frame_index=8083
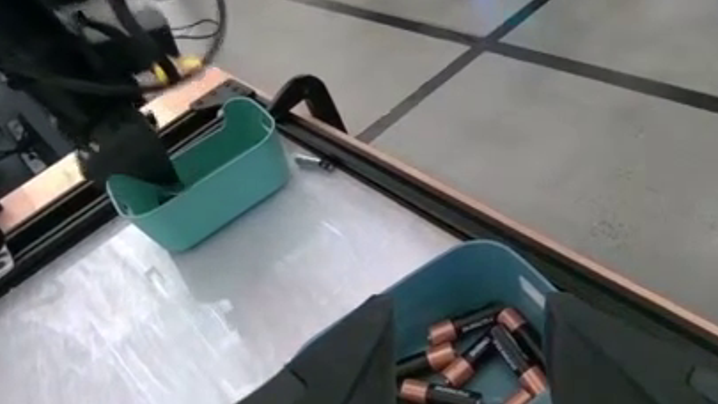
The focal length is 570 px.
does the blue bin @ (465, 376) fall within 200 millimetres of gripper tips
No.
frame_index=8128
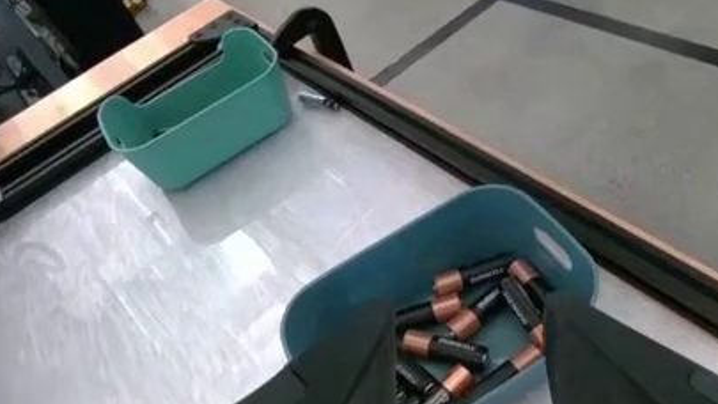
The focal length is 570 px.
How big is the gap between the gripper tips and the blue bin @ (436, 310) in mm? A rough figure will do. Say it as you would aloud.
Two hundred twenty-nine millimetres.
